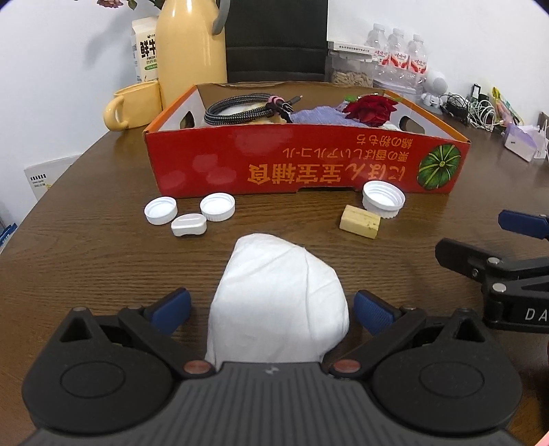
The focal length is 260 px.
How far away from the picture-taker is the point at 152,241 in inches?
7.53

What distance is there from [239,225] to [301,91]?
0.28m

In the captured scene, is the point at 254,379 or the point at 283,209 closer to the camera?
the point at 254,379

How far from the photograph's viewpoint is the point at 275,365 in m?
0.06

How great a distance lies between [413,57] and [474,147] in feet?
1.04

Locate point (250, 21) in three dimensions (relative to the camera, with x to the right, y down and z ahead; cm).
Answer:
(-4.9, -46.0, 42.9)

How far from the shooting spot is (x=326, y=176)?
0.739 feet

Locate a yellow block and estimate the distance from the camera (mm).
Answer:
(360, 221), 192 mm

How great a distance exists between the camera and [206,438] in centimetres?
3.5

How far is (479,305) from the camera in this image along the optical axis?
0.14 metres

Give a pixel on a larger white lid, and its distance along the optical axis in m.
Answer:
[384,199], 0.209 m

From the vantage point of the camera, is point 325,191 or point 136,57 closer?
point 325,191

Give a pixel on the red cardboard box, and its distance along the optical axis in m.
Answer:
(302, 161), 0.212 m

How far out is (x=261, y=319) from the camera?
124 millimetres

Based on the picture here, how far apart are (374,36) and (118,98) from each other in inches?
24.77

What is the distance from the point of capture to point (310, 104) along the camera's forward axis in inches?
15.05

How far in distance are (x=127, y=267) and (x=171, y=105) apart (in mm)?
182

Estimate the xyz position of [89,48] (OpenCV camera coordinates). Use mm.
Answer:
(-558, -550, 477)

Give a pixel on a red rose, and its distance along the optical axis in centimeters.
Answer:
(372, 108), 24.0 centimeters

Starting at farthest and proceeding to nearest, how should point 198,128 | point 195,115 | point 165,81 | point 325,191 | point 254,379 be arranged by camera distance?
point 165,81 → point 195,115 → point 325,191 → point 198,128 → point 254,379

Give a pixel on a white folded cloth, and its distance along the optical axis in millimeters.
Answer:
(278, 292), 135 millimeters

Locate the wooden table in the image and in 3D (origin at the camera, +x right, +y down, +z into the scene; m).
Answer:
[85,247], at (-0.167, 0.016, 0.185)

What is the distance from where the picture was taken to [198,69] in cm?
38.2
